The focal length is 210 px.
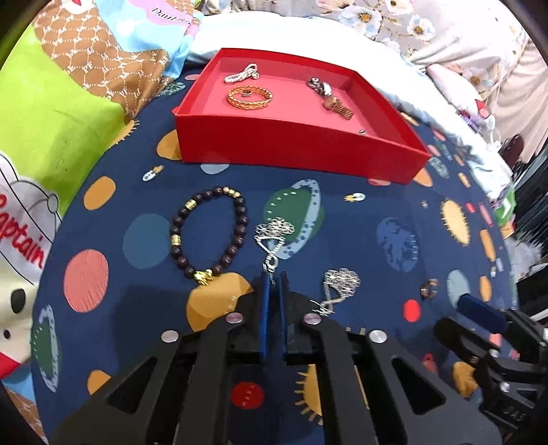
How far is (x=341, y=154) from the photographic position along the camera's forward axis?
0.170 meters

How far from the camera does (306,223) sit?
15.9 cm

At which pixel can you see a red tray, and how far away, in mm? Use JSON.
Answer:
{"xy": [301, 144], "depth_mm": 159}

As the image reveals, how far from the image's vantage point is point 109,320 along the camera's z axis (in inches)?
3.74

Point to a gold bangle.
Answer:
(249, 97)

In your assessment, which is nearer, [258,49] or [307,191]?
[307,191]

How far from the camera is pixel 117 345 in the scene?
8.9 centimetres

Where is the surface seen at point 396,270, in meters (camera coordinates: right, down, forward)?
(0.103, 0.040, 0.153)

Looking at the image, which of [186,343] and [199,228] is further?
[199,228]

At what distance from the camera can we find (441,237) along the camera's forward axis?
0.603 feet

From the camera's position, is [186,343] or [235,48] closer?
[186,343]

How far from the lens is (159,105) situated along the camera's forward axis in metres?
0.218

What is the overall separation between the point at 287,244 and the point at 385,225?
9.7cm

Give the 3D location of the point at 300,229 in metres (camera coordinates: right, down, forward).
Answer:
(0.019, 0.005, 0.156)

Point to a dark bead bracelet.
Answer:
(209, 236)

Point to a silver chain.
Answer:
(241, 74)

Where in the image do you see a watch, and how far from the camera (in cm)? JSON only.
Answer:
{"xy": [331, 98], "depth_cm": 25.5}

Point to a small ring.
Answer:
(429,288)

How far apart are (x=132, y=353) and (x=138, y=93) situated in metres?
0.304

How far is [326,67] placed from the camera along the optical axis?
28.5cm

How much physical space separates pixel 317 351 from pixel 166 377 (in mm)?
52

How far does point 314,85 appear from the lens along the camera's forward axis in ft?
0.970
